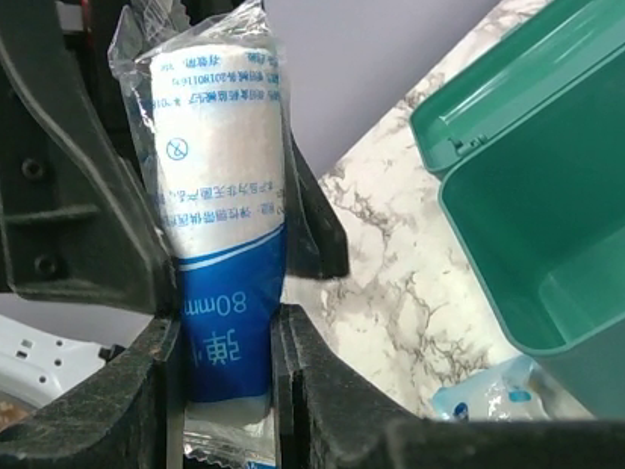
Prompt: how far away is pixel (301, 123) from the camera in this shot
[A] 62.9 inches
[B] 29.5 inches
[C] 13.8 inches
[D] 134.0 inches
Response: B

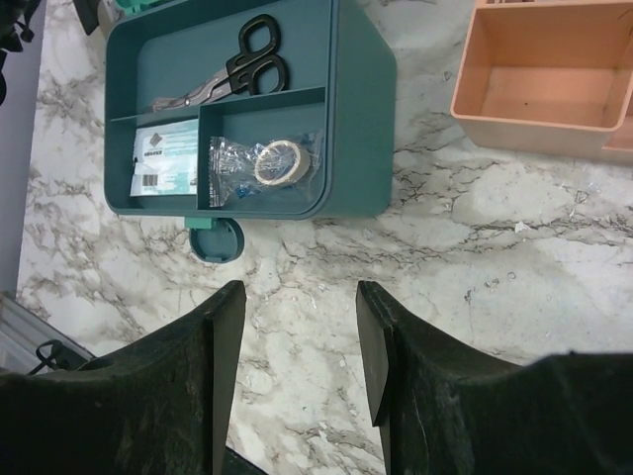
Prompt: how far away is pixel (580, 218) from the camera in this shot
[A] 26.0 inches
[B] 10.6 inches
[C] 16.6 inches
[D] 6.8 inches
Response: B

